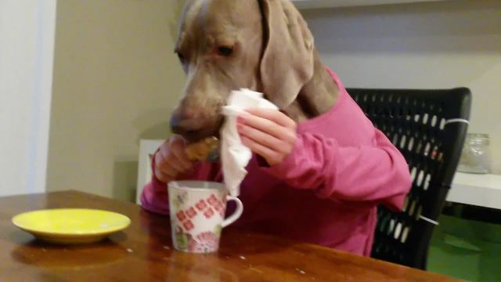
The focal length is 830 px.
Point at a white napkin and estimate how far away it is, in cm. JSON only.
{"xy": [232, 138], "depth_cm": 116.7}
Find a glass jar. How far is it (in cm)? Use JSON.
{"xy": [476, 154], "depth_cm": 213.7}
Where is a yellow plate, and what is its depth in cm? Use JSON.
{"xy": [70, 224], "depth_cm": 129.3}
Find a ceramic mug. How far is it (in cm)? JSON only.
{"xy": [200, 215], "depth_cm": 121.1}
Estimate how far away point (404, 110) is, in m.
1.64
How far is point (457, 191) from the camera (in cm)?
191.9
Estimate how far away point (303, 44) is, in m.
1.42
